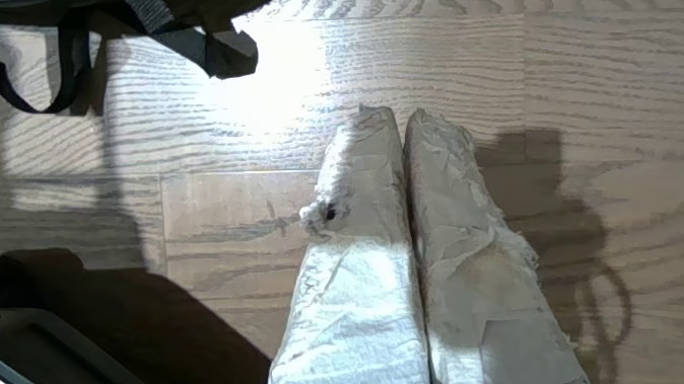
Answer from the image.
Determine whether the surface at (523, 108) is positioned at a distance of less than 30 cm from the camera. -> nope
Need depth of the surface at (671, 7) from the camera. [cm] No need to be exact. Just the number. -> 56
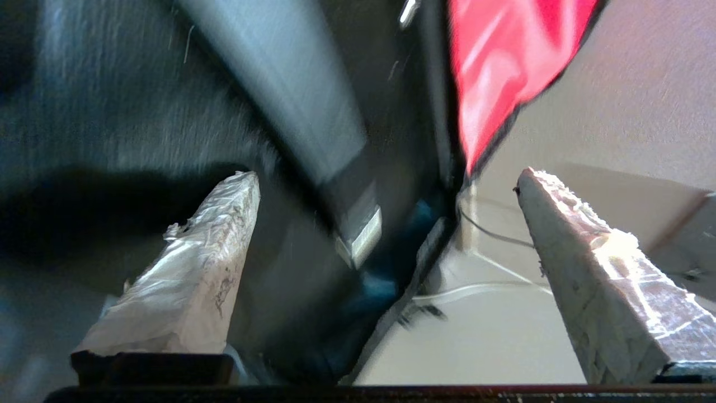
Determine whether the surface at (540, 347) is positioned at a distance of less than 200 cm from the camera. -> yep
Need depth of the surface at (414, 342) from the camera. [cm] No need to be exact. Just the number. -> 74
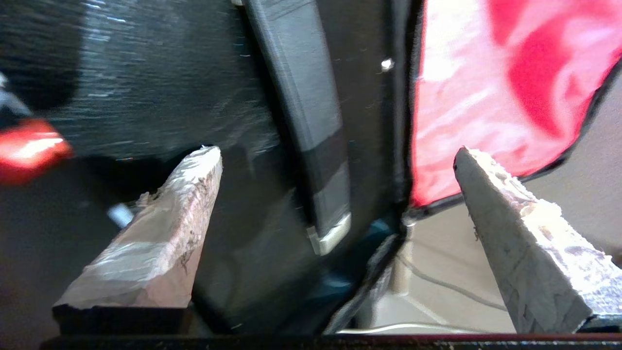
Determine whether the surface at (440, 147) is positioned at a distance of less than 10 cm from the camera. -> nope
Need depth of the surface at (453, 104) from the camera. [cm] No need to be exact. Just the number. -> 24
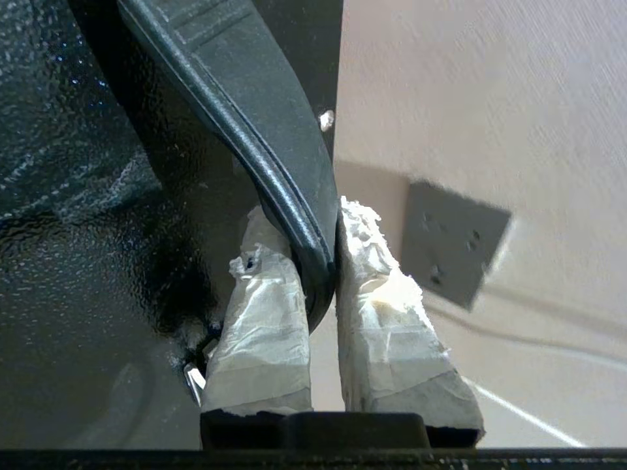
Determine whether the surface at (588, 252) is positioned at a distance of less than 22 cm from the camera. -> nope
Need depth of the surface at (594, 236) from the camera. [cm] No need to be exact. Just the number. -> 33
